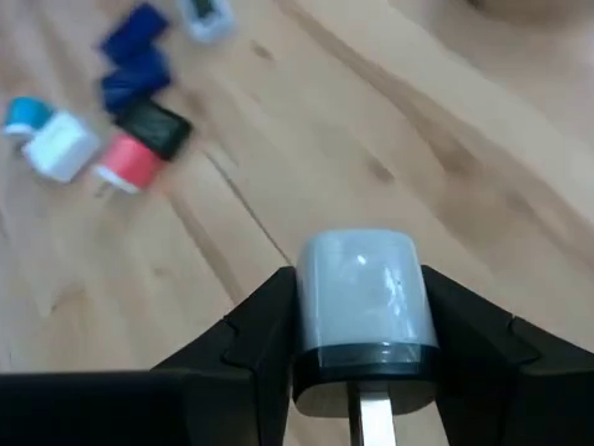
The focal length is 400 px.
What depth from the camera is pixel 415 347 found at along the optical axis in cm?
7.7

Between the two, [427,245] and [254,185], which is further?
[254,185]

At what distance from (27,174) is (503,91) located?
1.278 feet

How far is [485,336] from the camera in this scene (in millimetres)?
65

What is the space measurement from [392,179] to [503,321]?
191mm

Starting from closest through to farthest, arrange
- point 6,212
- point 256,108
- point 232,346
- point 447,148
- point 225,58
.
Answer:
point 232,346 → point 447,148 → point 256,108 → point 225,58 → point 6,212

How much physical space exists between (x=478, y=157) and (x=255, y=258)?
6.10 inches

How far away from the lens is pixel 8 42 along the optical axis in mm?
435

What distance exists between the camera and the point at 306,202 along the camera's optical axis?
0.883ft

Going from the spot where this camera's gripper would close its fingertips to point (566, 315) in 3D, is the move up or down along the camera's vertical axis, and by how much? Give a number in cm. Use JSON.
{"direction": "down", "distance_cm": 3.0}

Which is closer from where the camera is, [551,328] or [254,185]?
[551,328]

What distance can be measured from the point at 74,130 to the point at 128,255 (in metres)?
0.11

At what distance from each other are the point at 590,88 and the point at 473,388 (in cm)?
23.9

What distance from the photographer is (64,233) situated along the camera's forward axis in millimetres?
335

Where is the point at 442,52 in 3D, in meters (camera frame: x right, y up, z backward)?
(0.099, 0.115, -0.265)

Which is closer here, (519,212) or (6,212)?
(519,212)

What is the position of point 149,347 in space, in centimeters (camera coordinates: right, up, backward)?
(-10.0, -8.4, -28.0)

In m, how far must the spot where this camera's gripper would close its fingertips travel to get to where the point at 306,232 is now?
0.16

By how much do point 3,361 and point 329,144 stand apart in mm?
295

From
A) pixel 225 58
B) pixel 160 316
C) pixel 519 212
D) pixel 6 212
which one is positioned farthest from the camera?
pixel 6 212

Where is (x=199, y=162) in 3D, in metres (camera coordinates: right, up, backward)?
(-0.072, 0.045, -0.309)

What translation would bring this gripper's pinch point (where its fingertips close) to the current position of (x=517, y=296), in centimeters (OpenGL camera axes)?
(10.2, -2.2, -10.1)

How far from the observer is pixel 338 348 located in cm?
7.7

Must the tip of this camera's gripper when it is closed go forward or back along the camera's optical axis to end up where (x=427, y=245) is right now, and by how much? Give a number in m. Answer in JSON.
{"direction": "forward", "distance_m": 0.126}

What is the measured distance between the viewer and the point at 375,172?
0.26m

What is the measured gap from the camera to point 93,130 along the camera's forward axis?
0.35 m

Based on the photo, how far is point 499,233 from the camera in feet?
0.73
